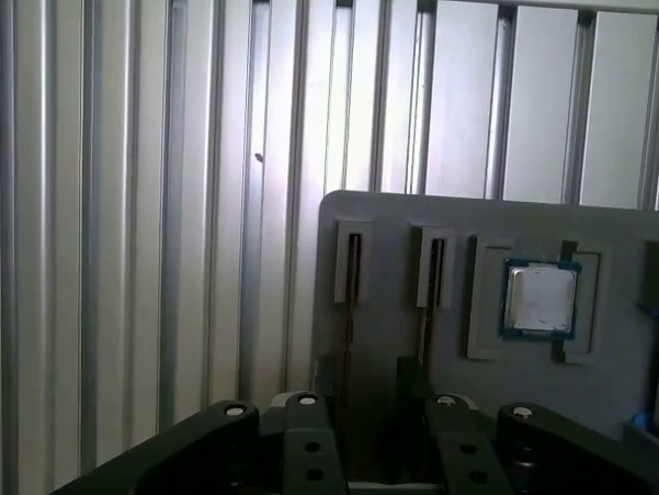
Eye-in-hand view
Depth estimate for pixel (x=589, y=139), please. Measure in centimetres. A rough figure will do. -> 21
Pixel (x=420, y=204): less than 9 centimetres from camera? -> no
Say the depth of pixel (x=348, y=76). Measure in centimetres. A rough figure will do. -> 21
Which of pixel (x=419, y=380) or pixel (x=302, y=166) is the shorter distance from the camera? -> pixel (x=419, y=380)
